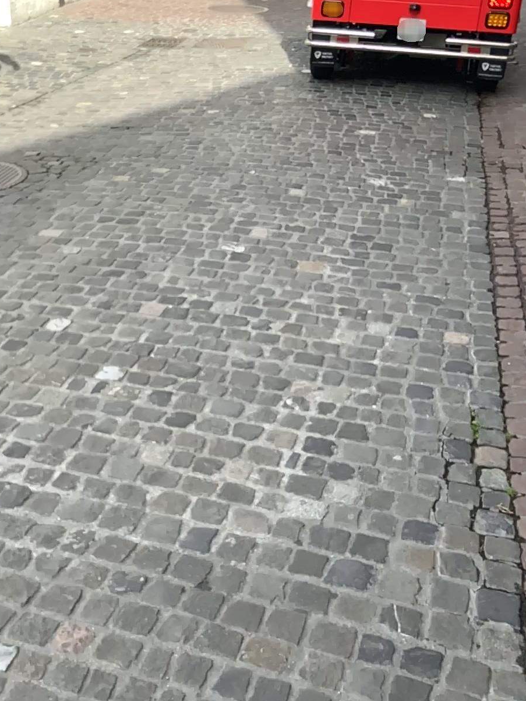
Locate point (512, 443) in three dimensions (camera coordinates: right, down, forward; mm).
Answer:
(739, 277, 2830)

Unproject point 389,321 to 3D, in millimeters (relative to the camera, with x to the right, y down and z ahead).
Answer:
(476, -109, 3557)

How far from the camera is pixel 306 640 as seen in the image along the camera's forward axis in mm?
2051

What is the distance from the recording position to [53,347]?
10.6 ft

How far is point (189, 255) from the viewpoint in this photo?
4034 mm

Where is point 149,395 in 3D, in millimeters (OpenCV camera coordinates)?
(-360, 143, 2963)

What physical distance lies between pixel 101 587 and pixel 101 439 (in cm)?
64

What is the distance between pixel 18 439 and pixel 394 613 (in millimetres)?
1206

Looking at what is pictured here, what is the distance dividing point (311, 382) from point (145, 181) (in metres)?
2.20

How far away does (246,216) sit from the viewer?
4.48 m

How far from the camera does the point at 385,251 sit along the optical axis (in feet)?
13.7

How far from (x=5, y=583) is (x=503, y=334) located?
2081 millimetres

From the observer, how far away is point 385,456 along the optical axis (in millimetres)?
2730

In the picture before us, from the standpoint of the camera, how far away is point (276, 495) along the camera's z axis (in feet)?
8.29

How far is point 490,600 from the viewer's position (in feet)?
7.23

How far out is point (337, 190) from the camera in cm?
487
